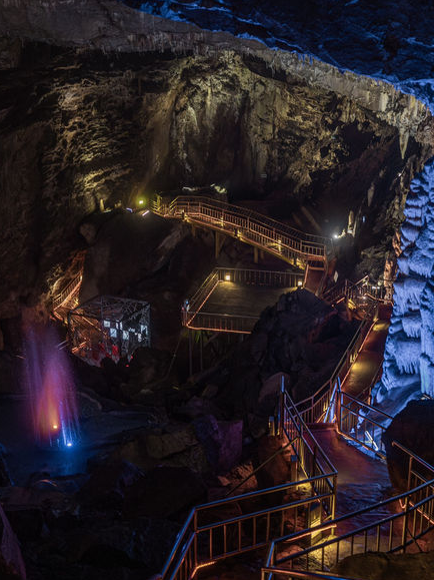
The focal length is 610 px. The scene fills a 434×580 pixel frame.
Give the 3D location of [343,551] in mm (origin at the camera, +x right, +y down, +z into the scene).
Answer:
(1566, 3235, 7396)

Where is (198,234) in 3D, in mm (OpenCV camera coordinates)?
(-725, -2201, 24668)

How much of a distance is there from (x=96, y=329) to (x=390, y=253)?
10031 mm

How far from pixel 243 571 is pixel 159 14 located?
9.35 m

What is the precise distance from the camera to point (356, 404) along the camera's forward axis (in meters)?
11.9

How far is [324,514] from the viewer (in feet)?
27.5

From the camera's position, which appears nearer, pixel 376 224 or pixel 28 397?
pixel 28 397

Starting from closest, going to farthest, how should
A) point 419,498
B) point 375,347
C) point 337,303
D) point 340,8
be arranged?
point 419,498
point 340,8
point 375,347
point 337,303

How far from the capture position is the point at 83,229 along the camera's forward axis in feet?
77.4

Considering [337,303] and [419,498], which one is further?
[337,303]

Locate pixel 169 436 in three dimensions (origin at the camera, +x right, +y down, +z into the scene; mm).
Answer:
(-881, 2731, 11420)

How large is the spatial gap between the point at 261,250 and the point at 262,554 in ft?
56.0

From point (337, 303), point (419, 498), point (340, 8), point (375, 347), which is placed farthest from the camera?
point (337, 303)

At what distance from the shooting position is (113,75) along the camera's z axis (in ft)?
61.4

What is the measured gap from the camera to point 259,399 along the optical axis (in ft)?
47.7

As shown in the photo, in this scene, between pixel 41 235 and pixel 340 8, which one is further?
pixel 41 235

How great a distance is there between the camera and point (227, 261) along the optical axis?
24343mm

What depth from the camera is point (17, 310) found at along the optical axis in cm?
2196

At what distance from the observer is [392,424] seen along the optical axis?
839 centimetres

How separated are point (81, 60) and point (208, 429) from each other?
10.9 m

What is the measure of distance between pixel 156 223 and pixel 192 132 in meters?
3.99

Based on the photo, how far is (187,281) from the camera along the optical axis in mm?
23676

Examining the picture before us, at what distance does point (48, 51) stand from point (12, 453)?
32.7ft
